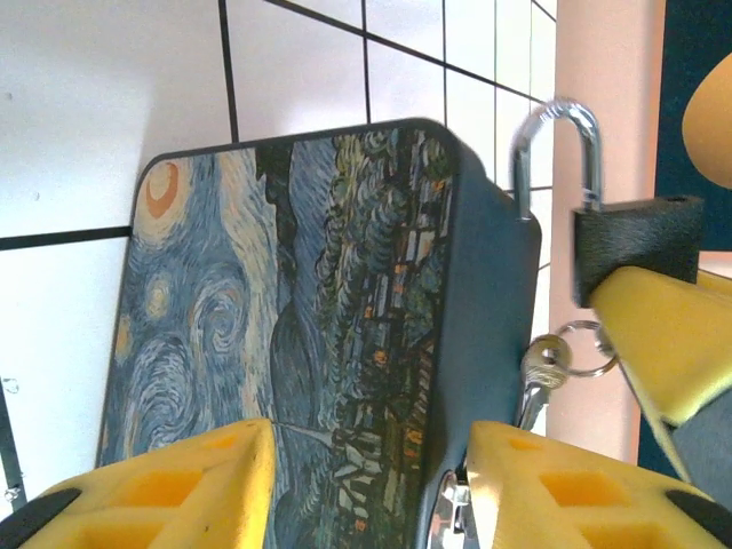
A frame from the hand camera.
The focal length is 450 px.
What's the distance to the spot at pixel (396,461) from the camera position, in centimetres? The spot at pixel (396,461) sits about 9.4 centimetres away.
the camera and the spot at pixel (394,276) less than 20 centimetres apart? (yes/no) Yes
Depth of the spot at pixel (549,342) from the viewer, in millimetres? It's roughly 128 millimetres from the lens.
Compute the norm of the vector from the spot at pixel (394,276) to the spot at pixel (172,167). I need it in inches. They're about 3.8 inches apart.
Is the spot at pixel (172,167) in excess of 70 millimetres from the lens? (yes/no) Yes
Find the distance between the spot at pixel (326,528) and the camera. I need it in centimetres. Maybe 10.2 centimetres.
